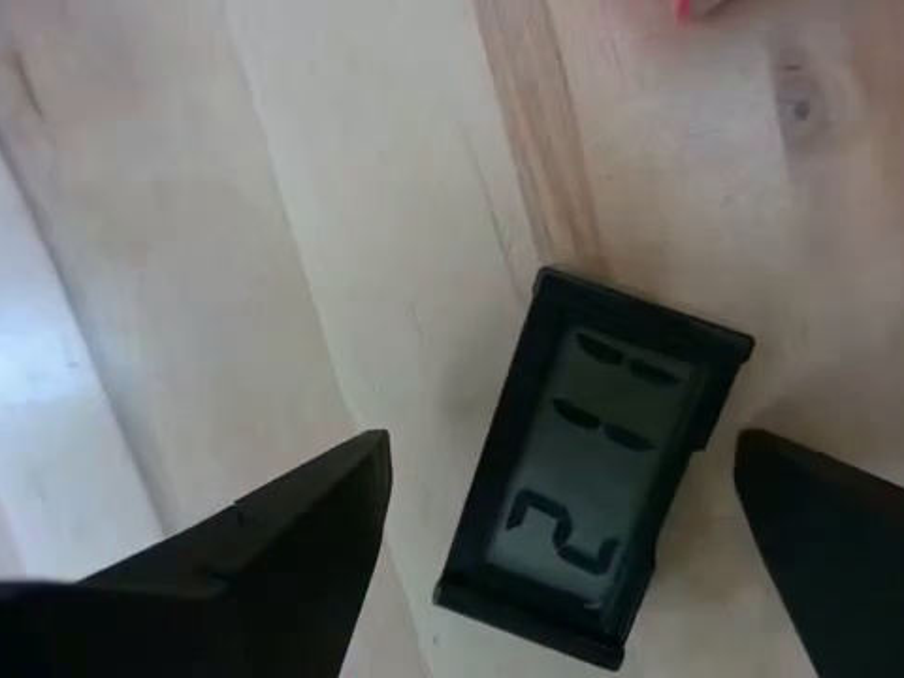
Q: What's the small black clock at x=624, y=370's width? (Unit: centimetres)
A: Maybe 3.0 cm.
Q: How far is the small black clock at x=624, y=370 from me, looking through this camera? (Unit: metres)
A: Roughly 0.089 m from the viewpoint.
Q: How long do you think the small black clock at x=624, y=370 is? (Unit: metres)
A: around 0.056 m
